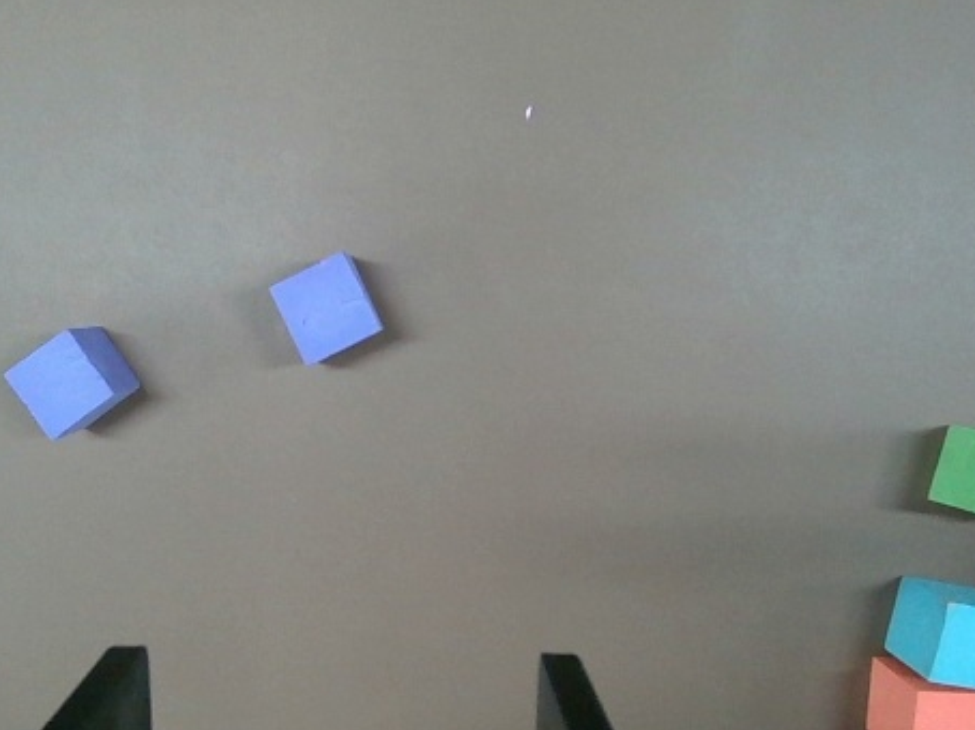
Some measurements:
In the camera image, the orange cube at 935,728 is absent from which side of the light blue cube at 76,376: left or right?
left
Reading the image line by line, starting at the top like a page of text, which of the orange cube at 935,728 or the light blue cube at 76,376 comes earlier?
the light blue cube
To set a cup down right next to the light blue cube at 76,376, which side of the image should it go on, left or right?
left
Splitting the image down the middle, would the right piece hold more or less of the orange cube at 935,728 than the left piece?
more
